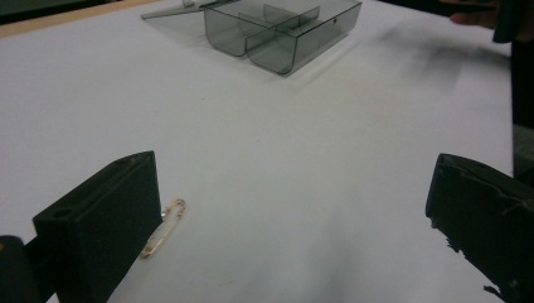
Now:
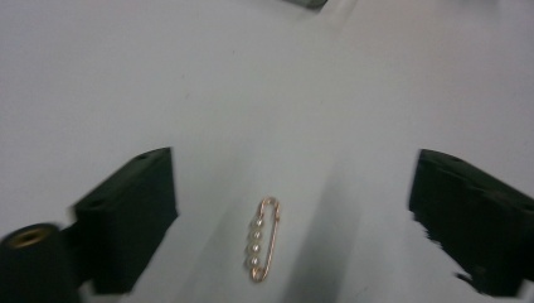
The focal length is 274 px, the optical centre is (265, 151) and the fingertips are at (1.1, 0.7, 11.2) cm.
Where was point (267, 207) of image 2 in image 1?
[173, 208]
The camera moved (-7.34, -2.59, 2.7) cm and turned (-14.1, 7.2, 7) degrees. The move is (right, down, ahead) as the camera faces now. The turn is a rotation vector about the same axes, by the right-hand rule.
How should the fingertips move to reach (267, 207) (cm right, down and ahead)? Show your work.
Match in image 1: (173, 208)
Lens distortion: small
Corrected for the turn = (173, 208) rotated by (14.1, -7.2, -7) degrees = (140, 154)
Parallax in x = 140 - 267 = -127 px
Pixels from centre = 140 - 265 = -125 px
Depth = (focal length * move right - pixels from centre * move ahead) / parallax = (274 * (-7.34) - (-125) * 2.7) / (-127) = (-2011.16 - (-337.5)) / (-127) = -1673.66 / (-127) = 13.2 cm
Right of the camera = (x - centre x) * depth / focal length = (267 - 265) * 13.2 / 274 = 0.1 cm
Down from the camera = (y - centre y) * depth / focal length = (207 - 151) * 13.2 / 274 = 2.7 cm
Offset = (right, down, depth) - fingertips = (0.1, 2.7, 13.2) - (1.1, 0.7, 11.2) = (-1.0, 2.0, 2.0) cm
Would the fingertips close on that exact spot? no
